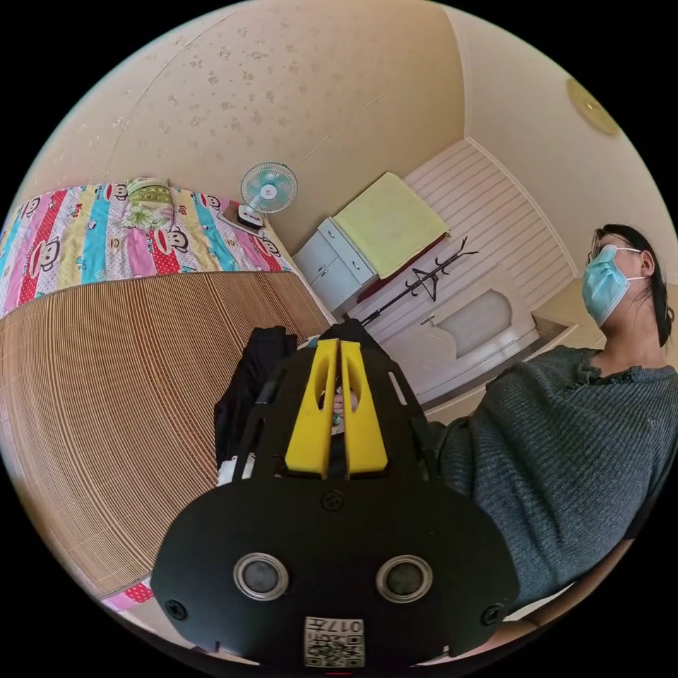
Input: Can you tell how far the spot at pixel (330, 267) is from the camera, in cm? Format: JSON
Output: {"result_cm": 209.1}
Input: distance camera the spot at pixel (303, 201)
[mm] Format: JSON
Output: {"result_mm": 1597}
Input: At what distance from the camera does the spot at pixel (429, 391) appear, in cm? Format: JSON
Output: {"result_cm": 248.1}
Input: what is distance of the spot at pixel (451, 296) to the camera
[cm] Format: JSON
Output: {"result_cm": 207.9}
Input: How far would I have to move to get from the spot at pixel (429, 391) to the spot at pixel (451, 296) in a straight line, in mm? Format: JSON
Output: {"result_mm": 1263}
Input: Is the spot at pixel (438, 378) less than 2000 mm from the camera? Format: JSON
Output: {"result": false}
